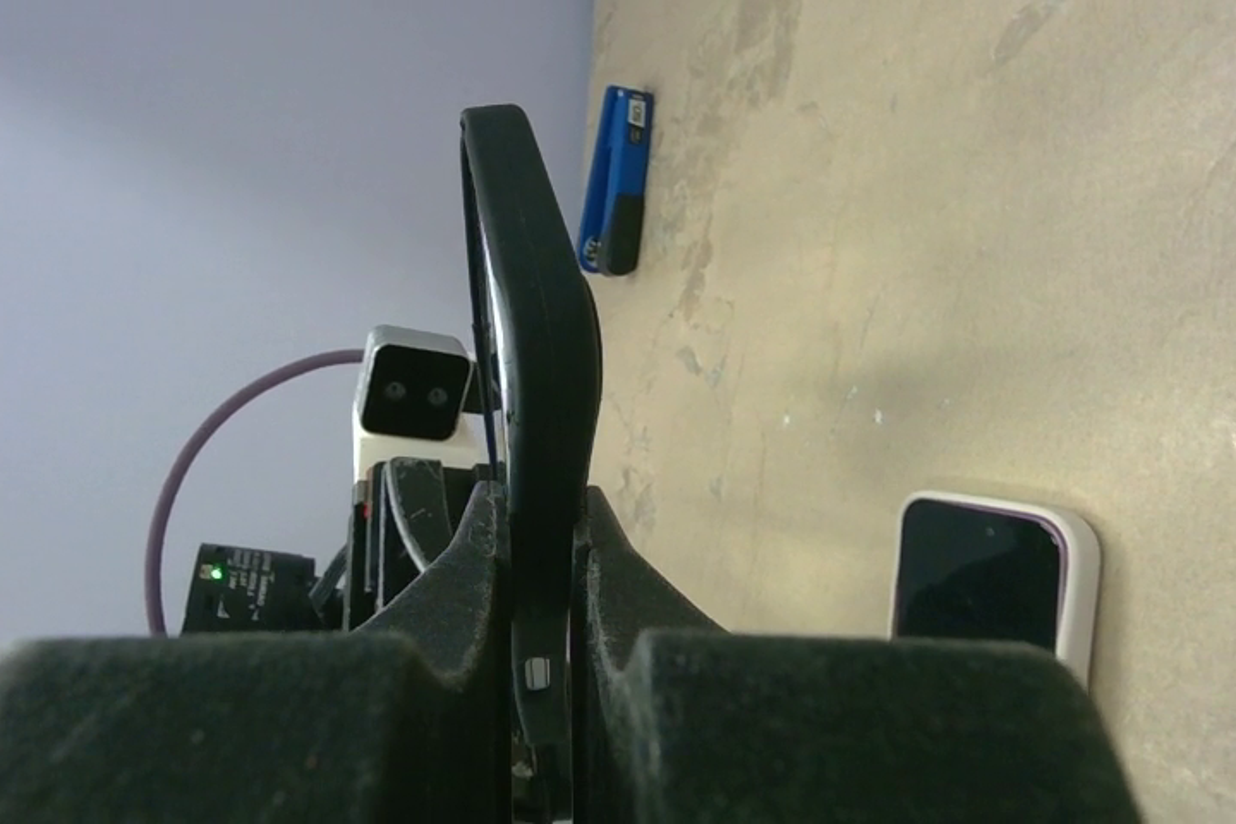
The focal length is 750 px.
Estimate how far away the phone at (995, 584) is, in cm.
26.5
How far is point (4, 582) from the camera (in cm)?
69.6
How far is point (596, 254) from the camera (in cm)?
62.8
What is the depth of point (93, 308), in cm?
70.0
